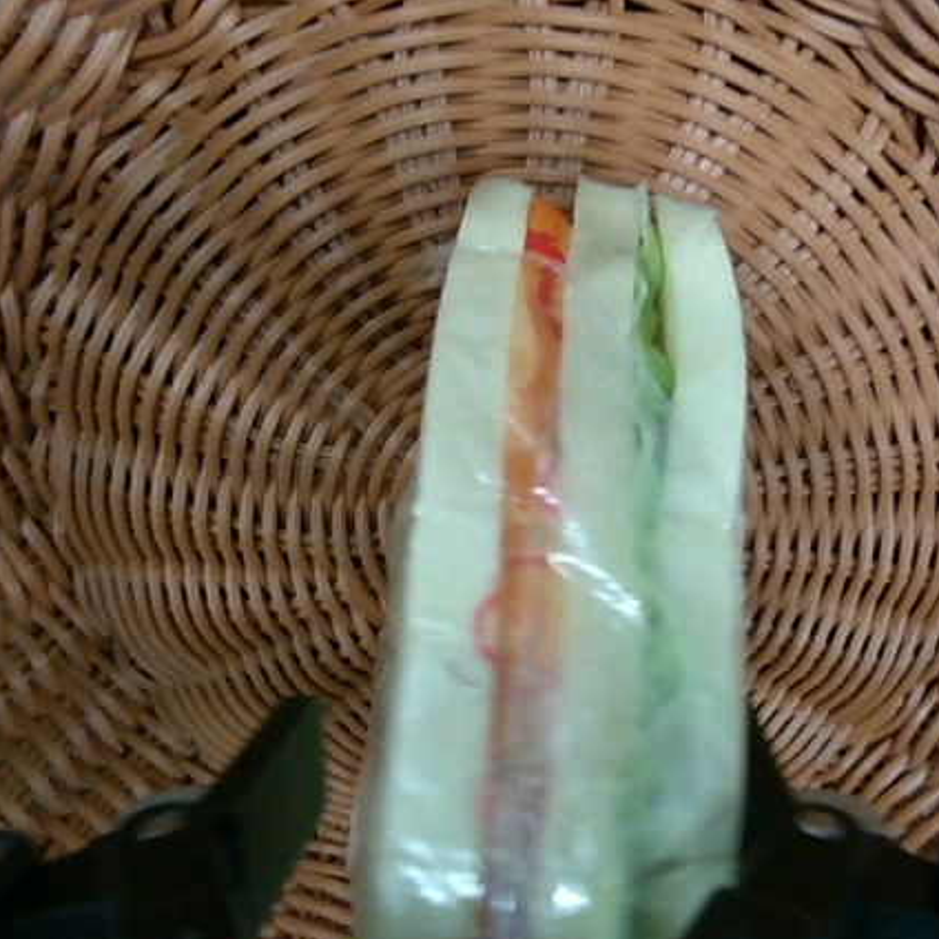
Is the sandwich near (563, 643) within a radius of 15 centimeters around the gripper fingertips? Yep
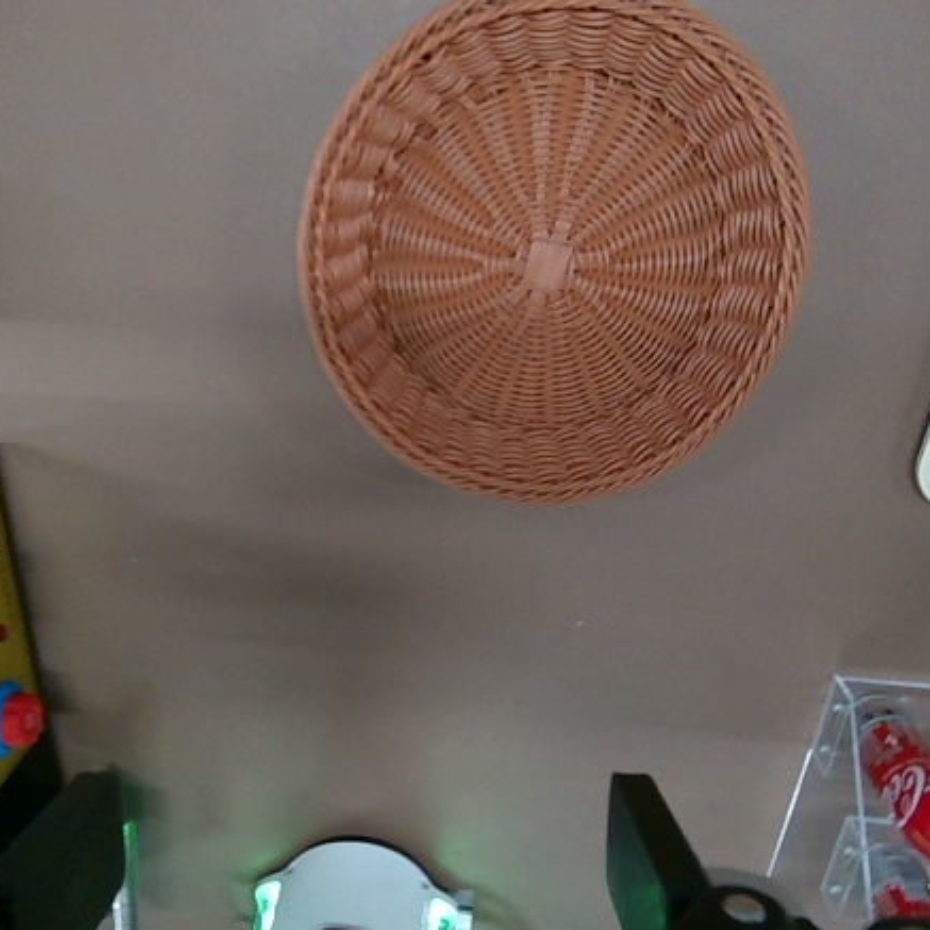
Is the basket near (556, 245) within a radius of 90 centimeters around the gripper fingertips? Yep
